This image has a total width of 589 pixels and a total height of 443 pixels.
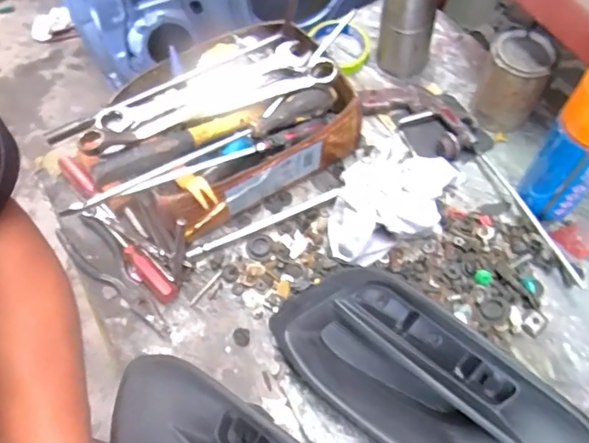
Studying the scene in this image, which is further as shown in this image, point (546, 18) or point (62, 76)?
point (62, 76)

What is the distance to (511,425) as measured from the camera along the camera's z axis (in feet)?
1.538

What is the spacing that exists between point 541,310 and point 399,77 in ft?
1.141

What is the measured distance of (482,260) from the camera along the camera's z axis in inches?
22.67

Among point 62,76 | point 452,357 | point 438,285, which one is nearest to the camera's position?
point 452,357

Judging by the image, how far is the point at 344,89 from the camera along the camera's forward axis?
1.928 feet

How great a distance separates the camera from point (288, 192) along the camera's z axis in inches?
24.83

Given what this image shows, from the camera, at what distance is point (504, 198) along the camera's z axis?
608 mm

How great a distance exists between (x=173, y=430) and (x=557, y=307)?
1.338 feet

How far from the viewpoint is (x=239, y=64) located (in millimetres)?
599

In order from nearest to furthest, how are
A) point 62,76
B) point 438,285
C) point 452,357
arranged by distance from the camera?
1. point 452,357
2. point 438,285
3. point 62,76

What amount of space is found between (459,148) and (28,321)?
494 mm

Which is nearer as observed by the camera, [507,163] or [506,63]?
[506,63]

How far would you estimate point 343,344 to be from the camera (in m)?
0.528

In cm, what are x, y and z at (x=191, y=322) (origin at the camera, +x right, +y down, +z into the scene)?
(-11.2, 11.1, 57.1)

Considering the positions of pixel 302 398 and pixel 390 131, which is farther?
pixel 390 131

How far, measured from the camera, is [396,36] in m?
0.649

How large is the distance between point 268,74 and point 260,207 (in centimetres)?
15.5

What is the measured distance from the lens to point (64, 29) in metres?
1.773

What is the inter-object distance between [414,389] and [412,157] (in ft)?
0.895

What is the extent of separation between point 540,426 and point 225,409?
0.278 meters

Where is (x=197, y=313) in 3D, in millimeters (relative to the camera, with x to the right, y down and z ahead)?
(-108, 101, 575)

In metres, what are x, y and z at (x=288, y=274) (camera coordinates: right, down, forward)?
(-0.007, 0.060, 0.592)
